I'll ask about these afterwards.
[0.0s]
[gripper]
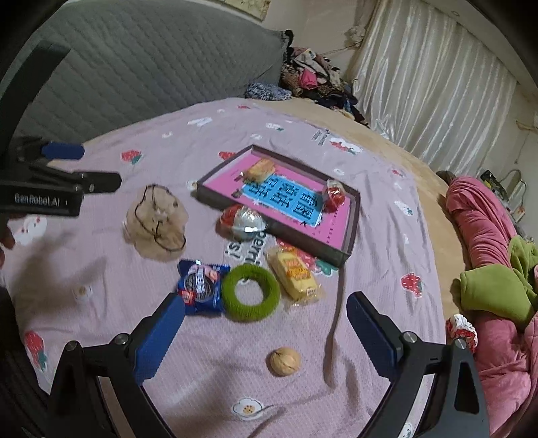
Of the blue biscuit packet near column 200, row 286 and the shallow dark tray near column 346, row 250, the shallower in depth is the blue biscuit packet.
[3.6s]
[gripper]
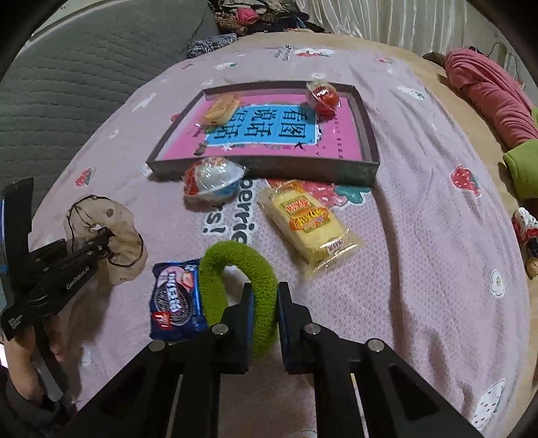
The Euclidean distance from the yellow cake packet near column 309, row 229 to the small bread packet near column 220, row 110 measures 26 cm.
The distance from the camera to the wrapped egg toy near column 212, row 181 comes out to 20 cm.
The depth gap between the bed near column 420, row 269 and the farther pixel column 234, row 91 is 19 cm.
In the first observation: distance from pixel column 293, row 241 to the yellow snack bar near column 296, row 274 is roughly 9 cm
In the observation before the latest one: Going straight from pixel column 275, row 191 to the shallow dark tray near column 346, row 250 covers 19 cm.
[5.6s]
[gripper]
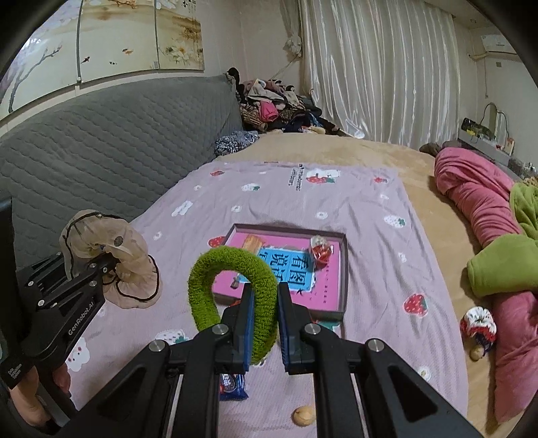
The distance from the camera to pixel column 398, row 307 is 35 cm.
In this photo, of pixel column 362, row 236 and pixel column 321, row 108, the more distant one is pixel column 321, row 108.
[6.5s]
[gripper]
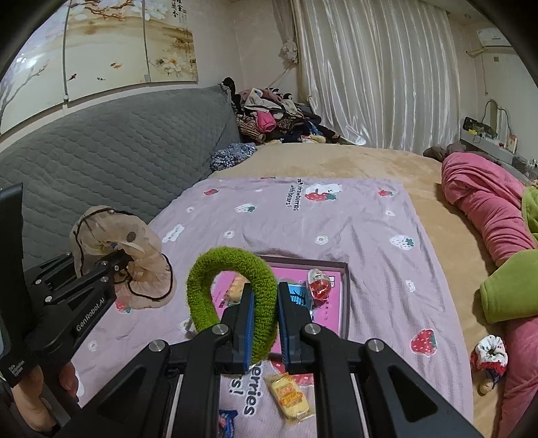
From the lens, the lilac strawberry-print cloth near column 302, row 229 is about 60 cm away.
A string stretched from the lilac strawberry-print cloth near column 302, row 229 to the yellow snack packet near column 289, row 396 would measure 45 cm.
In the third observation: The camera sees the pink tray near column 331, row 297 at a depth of 40 cm.
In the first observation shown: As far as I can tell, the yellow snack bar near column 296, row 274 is 27 cm from the camera.
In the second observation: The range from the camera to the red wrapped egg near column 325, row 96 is 24 cm.
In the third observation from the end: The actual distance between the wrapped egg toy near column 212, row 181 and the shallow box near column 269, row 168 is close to 7 cm.
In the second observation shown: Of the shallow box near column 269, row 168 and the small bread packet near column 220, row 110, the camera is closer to the shallow box.
